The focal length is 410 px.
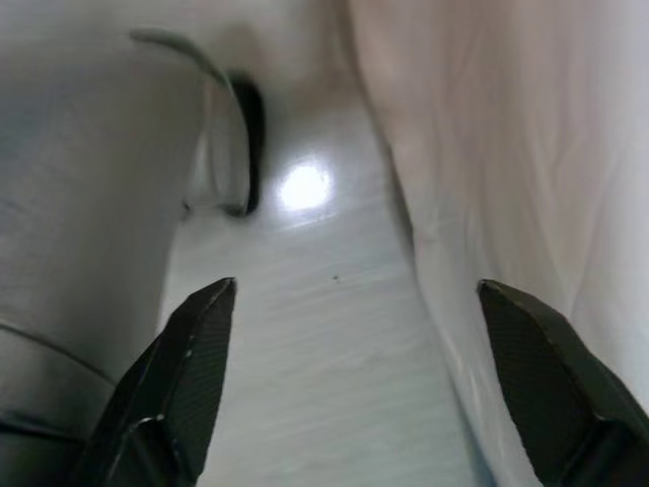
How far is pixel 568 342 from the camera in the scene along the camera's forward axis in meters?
0.08

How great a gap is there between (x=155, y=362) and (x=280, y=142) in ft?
1.69

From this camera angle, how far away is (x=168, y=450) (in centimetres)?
7.0

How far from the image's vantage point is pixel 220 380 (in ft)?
0.30

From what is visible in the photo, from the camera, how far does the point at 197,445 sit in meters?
0.08

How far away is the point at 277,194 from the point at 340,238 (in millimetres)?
113

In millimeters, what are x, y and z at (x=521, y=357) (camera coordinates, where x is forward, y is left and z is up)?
(90, -44, -26)

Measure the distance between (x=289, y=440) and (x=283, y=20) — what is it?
2.405 ft

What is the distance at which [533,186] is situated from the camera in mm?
223

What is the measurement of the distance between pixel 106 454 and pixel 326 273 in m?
0.57

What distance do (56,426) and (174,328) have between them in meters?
0.03

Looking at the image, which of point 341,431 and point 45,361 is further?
point 341,431

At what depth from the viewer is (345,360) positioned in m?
0.71

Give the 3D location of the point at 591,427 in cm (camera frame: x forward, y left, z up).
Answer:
(6.9, -4.5, -3.2)

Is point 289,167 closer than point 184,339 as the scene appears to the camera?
No

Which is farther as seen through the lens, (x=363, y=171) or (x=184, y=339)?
(x=363, y=171)

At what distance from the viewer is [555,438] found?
0.255ft

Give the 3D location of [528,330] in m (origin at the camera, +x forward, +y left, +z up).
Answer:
(0.087, -0.044, -0.020)

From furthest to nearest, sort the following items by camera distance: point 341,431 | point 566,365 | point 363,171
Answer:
1. point 341,431
2. point 363,171
3. point 566,365

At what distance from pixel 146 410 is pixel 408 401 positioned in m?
0.77

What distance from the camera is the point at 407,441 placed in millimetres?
798

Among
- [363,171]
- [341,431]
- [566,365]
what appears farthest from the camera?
[341,431]

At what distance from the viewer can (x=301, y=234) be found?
605 mm
